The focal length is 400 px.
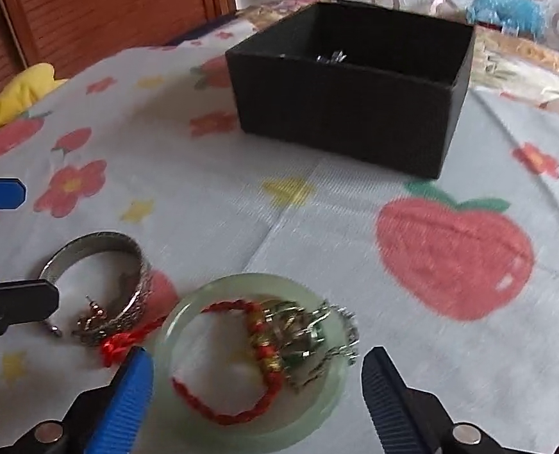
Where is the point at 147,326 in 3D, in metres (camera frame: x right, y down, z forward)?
(-0.054, 0.041, 0.153)

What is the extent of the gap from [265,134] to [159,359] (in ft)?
0.498

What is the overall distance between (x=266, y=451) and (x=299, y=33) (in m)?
0.264

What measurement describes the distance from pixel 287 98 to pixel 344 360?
143 mm

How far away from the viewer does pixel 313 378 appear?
0.421 feet

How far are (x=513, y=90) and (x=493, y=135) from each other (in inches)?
31.49

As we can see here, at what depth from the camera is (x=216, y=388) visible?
0.133 m

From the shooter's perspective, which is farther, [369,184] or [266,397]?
[369,184]

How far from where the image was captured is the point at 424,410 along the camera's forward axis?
79 millimetres

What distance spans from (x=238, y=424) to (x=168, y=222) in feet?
0.366

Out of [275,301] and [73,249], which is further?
[73,249]

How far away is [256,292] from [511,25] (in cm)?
192.8

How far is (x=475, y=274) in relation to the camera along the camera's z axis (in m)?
0.157

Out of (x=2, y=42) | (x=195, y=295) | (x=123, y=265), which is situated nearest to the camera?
(x=195, y=295)

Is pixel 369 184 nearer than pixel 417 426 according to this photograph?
No

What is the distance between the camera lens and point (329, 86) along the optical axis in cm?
19.3

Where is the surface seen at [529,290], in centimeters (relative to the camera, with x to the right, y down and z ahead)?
(11.1, 2.6, 14.8)

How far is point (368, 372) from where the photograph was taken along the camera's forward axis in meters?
0.106

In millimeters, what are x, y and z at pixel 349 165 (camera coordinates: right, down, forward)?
(39, -34, 215)

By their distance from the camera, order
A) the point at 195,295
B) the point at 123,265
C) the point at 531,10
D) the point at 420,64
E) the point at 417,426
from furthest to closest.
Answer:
the point at 531,10, the point at 420,64, the point at 123,265, the point at 195,295, the point at 417,426

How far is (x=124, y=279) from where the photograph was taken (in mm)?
173

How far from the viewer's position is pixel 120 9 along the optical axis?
90.1 centimetres

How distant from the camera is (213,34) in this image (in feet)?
3.379
